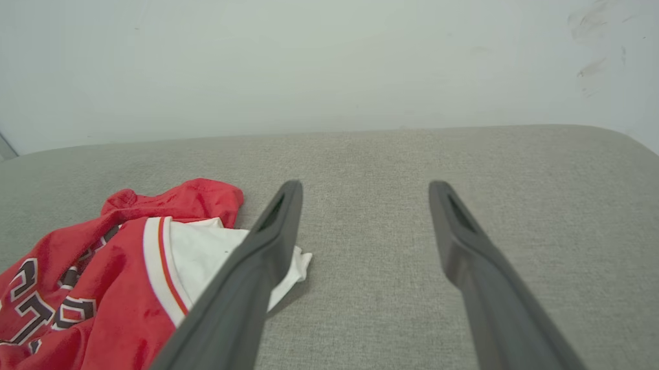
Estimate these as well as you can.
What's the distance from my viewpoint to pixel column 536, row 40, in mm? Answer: 511
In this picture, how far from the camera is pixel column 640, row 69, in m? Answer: 0.504
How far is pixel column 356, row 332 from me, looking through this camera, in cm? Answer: 23.1
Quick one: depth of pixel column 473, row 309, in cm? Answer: 7.2
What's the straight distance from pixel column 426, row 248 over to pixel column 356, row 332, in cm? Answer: 9.4
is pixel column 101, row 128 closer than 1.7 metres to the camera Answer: Yes.
